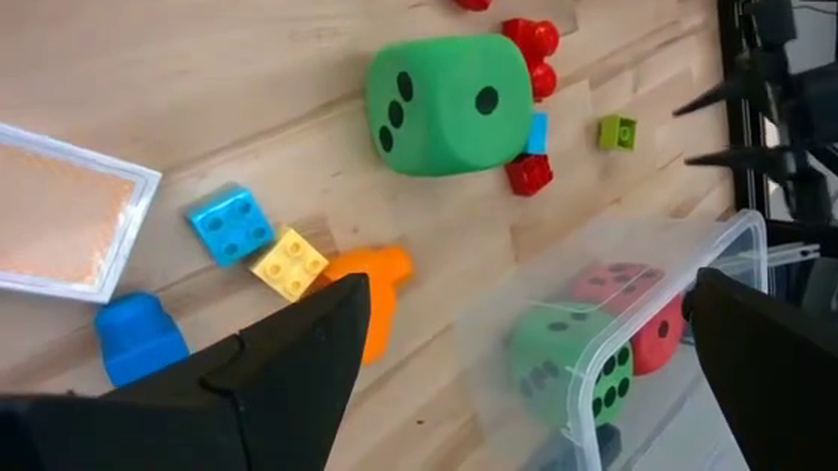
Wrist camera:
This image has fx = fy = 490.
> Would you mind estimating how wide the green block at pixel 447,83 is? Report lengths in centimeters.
10.4
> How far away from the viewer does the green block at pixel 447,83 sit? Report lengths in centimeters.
26.5
